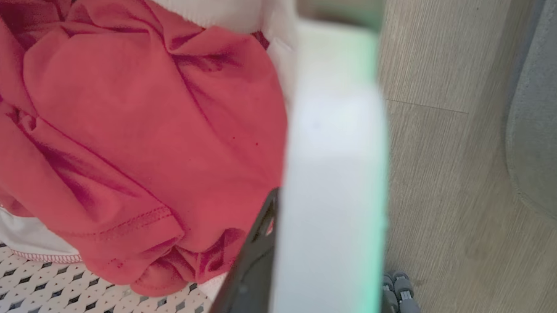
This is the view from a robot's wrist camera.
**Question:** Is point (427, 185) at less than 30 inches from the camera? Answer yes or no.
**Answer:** Yes.

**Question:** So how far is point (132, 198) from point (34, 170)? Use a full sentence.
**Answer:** The direct distance between point (132, 198) and point (34, 170) works out to 2.2 inches.

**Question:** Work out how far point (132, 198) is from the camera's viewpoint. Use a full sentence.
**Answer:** The depth of point (132, 198) is 7.6 inches.

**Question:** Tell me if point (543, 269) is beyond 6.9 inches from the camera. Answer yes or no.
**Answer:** Yes.

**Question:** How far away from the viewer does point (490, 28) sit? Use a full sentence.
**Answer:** Relative to the camera, point (490, 28) sits at a depth of 13.1 inches.

